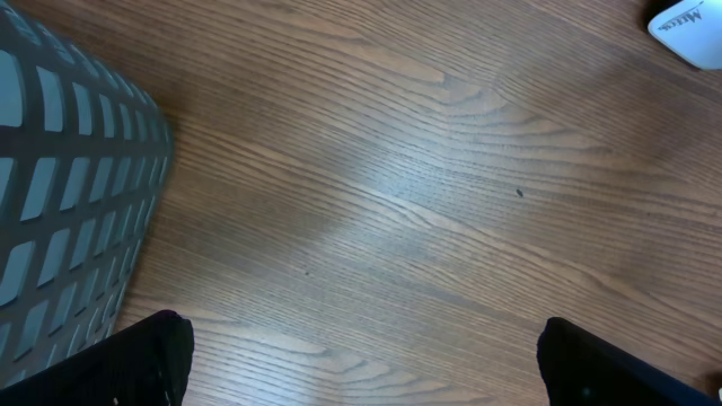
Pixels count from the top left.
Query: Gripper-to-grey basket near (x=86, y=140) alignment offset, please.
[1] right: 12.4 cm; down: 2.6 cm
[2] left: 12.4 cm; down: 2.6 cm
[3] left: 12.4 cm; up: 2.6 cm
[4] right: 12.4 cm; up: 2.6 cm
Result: [3] left: 12.4 cm; up: 2.6 cm
